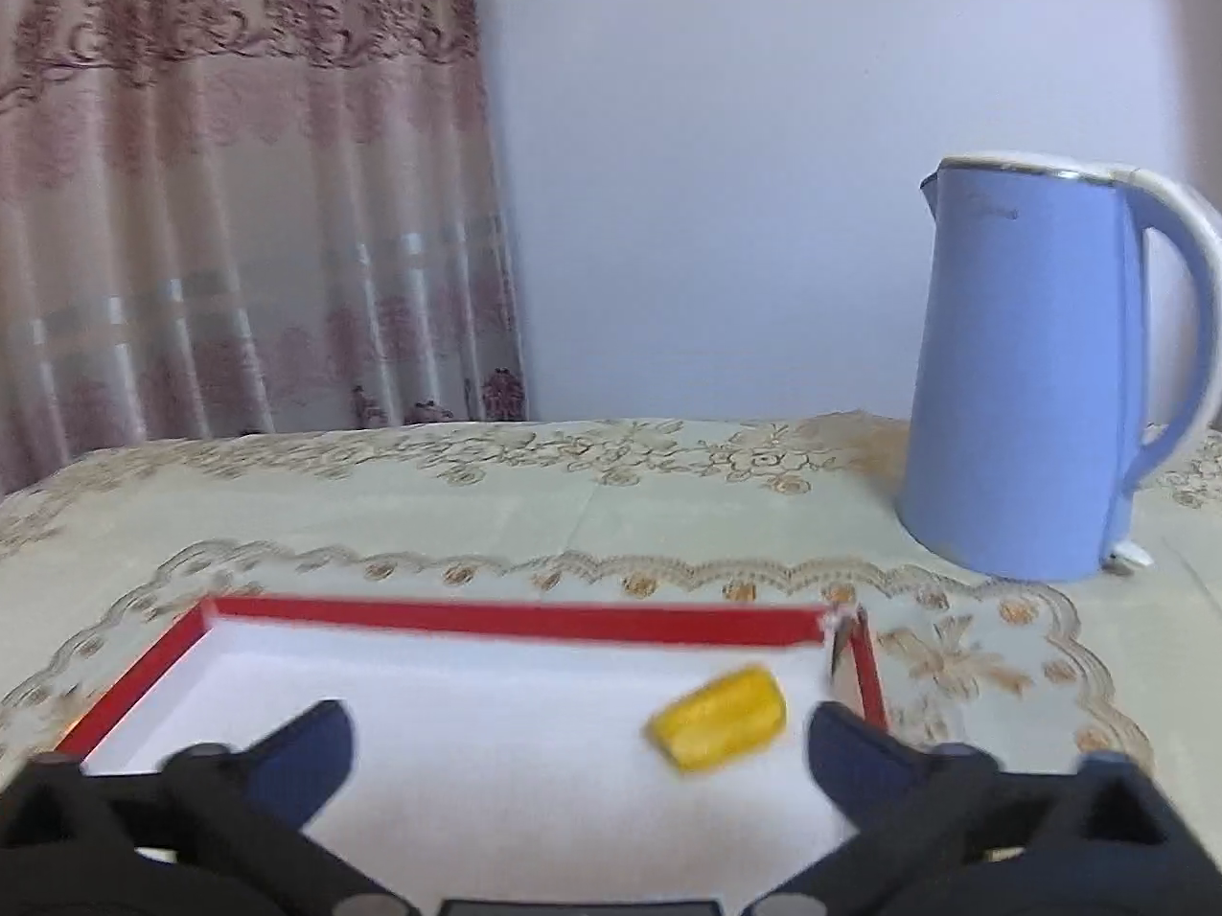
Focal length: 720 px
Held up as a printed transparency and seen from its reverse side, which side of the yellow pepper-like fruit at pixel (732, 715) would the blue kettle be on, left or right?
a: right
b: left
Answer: b
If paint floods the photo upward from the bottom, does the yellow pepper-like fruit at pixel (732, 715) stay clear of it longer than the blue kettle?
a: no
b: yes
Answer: a
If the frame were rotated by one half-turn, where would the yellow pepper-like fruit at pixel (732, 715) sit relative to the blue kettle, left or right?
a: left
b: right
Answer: b
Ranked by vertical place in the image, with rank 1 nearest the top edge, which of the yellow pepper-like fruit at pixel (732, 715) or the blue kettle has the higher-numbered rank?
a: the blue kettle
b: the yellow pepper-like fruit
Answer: b
